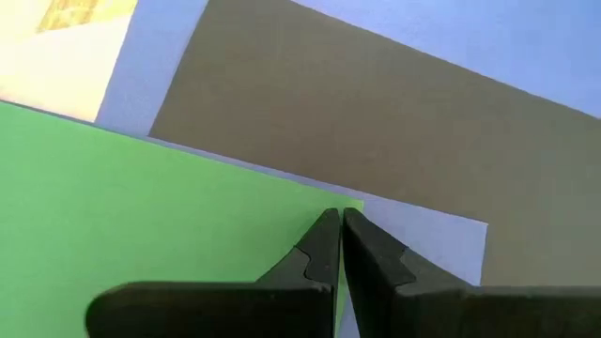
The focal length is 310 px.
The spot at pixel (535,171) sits 12.6 cm from the camera.
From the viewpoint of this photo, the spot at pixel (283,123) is 11.4 cm away.
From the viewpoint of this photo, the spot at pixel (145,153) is 10.5 cm away.
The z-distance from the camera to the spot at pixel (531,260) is 12.1 cm.
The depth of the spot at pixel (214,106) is 11.1 cm.
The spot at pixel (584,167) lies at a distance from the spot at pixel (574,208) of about 1.9 cm.
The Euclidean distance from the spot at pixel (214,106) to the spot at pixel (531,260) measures 13.8 cm.
